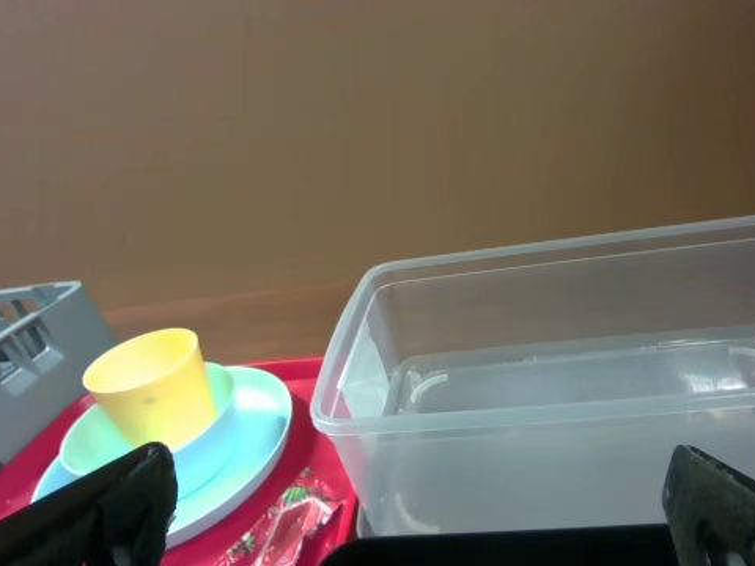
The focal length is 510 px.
If the cup at [143, 379] were picked up and set down at the red tray at [3, 496], it would have traveled across the image to the left.
Vertical direction of the red tray at [3, 496] from the cup at [143, 379] in the frame: down
The gripper lines up with the bowl at [95, 445] by moving to the left.
